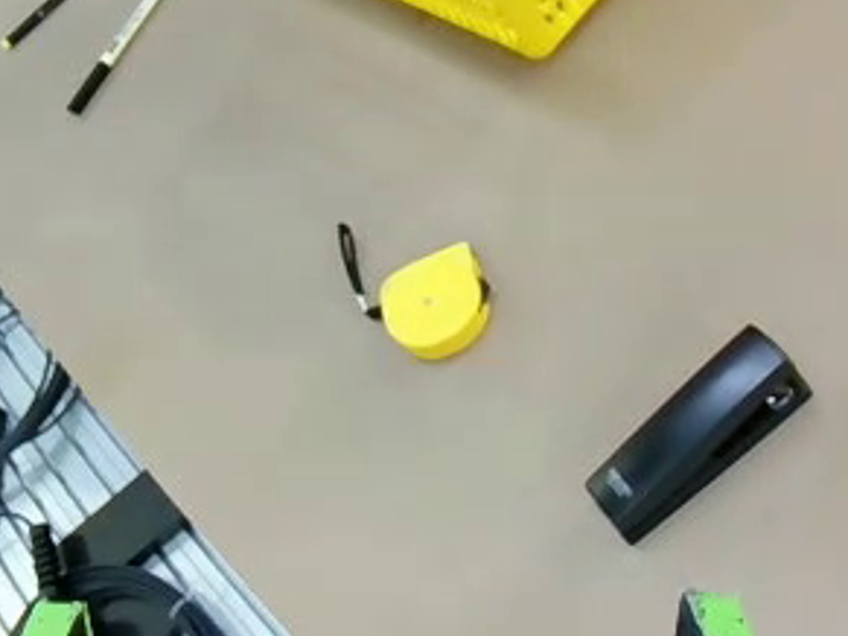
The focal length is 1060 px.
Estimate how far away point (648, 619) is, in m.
0.481
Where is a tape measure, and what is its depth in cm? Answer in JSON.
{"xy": [432, 307], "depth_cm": 59.0}
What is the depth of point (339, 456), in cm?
59.8
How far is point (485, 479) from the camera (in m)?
0.554
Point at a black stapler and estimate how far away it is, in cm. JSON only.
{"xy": [750, 383], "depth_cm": 46.4}
